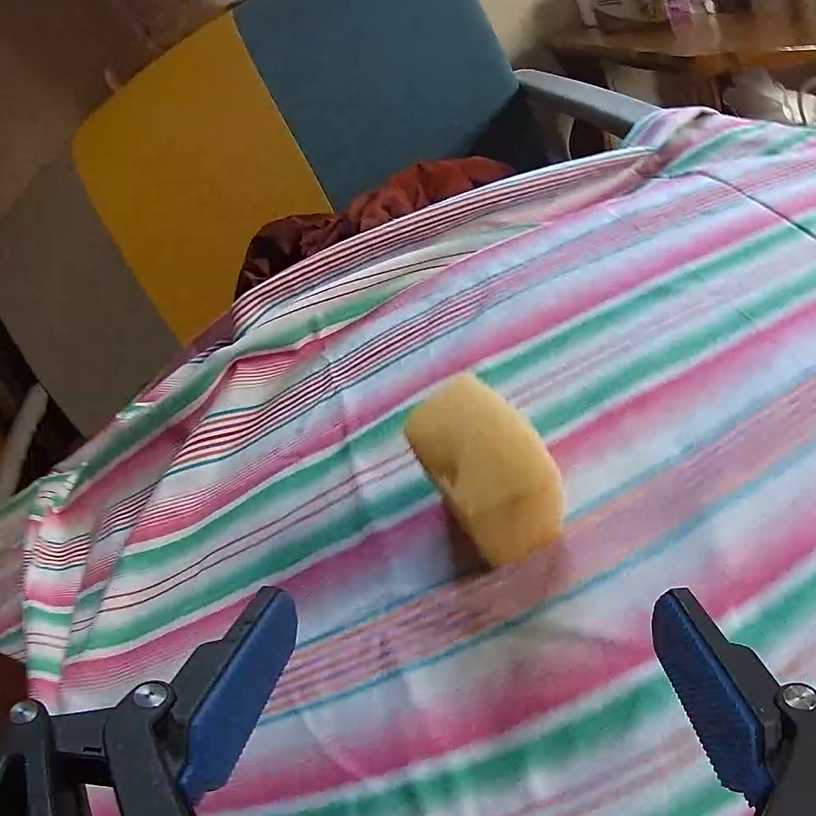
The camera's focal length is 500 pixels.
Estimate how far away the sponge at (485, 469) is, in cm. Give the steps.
True span ≈ 3.8 cm
Opposite edges: (444, 496), (538, 436)
Apparent span = √((538 - 444)² + (496 - 436)²) = 112 px
Distance = focal length × true span / apparent span = 500 × 3.8 / 112 = 17.0 cm
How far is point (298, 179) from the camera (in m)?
0.721
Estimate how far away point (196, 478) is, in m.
0.309
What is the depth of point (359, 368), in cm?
32.7
